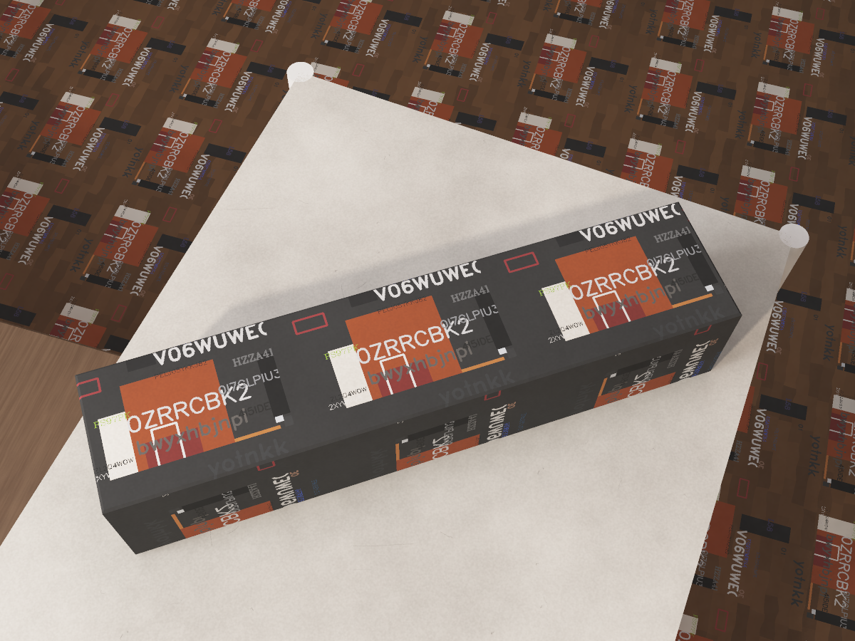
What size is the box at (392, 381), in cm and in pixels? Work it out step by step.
Actual size ~ 19.5 cm
Edges: (93, 468), (725, 285)
Size in pixels = sqrt((725 - 93)**2 + (468 - 285)**2) = 658 px
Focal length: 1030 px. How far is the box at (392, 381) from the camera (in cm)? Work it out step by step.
Distance = focal length * actual size / size in pixels = 1030 * 19.5 / 658 = 30.5 cm
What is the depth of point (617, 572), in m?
0.32
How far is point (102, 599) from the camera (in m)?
0.31
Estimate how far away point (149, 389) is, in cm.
30.0
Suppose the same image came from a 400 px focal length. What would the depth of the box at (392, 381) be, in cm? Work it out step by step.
Distance = focal length * actual size / size in pixels = 400 * 19.5 / 658 = 11.9 cm
